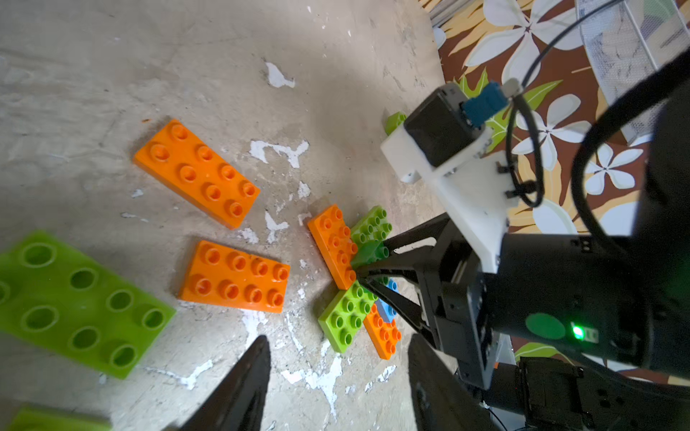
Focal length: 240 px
Of pixel [428, 56] and the pinwheel at pixel [345, 313], is the latter farther from the camera? (Y/N) N
Tell me how far into the scene pixel [495, 15] sits, measured from the camera. (in centimetres) 61
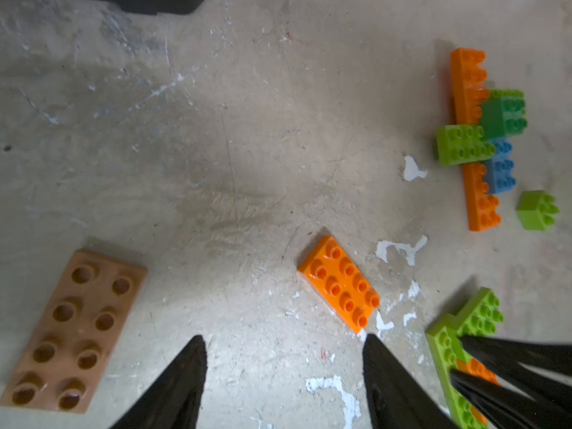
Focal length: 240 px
Of the small lime square at pixel [538, 210] and pixel [9, 164], is the latter farther from the camera? (Y/N) N
Tell me how far into the scene the brown plate at pixel [73, 332] sits, measured from the camera. (in centimetres) 11
